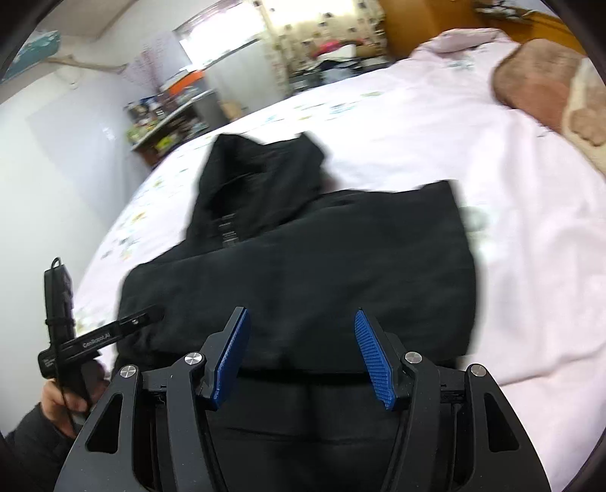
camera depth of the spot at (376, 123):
426 mm.
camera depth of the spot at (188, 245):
342 mm.
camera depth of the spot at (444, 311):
143 mm.
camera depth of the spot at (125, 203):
1310 mm.
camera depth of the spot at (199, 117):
1362 mm.
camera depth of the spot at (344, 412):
136 mm.
